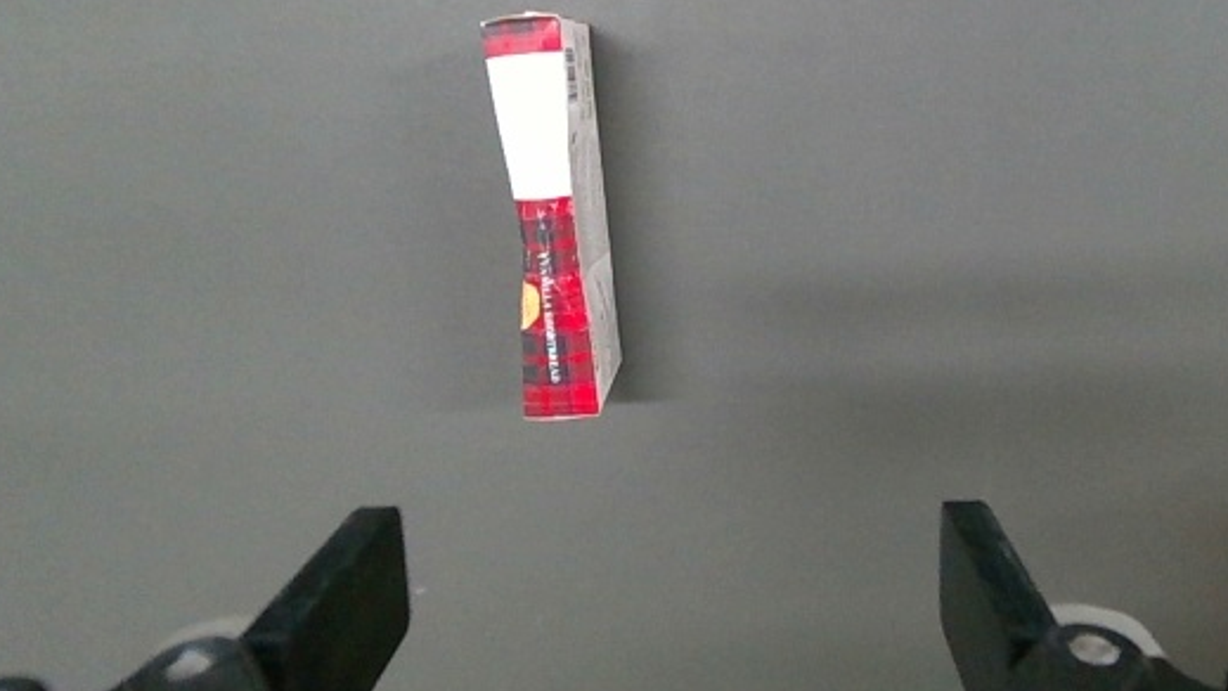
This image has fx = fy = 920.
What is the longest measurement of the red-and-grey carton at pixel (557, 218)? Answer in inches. 8.4 inches
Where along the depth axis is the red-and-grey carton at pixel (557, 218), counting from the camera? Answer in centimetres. 47.0 centimetres
